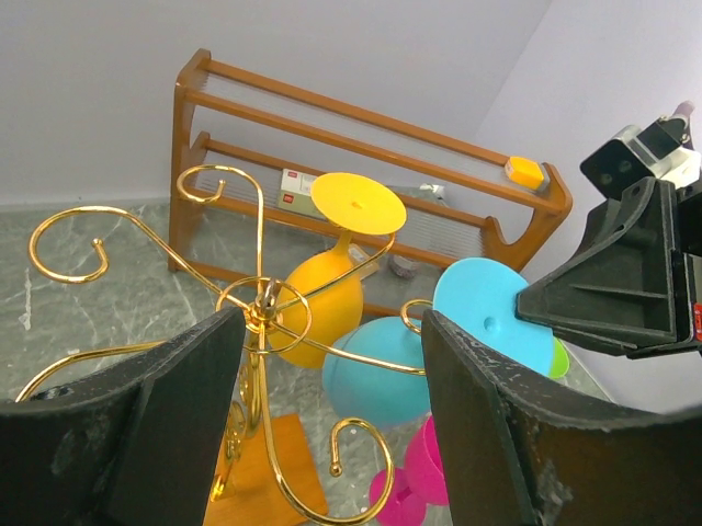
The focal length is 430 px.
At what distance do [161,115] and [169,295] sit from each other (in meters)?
0.28

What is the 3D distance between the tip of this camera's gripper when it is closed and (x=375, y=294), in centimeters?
60.5

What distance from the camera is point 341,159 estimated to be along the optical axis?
2.753ft

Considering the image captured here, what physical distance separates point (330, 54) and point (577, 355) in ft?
2.40

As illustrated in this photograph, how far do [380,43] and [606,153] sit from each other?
0.54 m

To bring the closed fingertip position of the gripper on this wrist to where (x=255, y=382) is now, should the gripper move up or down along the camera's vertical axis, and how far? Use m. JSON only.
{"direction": "down", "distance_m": 0.059}

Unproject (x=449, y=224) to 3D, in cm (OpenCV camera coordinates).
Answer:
(16.4, -6.9, 71.1)

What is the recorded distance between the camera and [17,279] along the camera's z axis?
56.2 cm

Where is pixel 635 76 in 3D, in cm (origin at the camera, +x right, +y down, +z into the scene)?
(47.6, -31.6, 70.6)

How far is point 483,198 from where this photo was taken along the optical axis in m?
1.01

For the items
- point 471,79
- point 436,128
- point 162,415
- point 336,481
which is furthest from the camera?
point 436,128

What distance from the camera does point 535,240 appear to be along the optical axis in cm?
58.2

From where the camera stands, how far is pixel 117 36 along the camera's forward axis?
0.56 metres

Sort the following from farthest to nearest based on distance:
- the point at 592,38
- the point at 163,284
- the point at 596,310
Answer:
the point at 592,38, the point at 163,284, the point at 596,310

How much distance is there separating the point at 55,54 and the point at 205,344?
0.62m

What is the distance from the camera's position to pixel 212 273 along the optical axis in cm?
64.9

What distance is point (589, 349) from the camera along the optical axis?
0.26 meters

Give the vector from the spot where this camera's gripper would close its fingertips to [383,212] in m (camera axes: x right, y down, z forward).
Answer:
(0.024, -0.059, 0.172)

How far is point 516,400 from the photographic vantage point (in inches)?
2.86

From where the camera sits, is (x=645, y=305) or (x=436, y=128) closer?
(x=645, y=305)

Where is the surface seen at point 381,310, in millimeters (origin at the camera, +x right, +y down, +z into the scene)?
(51, 73, 699)

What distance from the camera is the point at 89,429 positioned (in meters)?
0.06

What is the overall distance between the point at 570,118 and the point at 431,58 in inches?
11.33

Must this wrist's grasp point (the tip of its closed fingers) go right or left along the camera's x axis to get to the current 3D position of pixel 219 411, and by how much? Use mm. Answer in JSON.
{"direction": "left", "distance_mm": 39}

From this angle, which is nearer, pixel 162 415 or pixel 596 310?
pixel 162 415

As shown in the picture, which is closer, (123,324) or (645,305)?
(645,305)

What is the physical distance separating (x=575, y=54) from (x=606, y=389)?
0.63 m
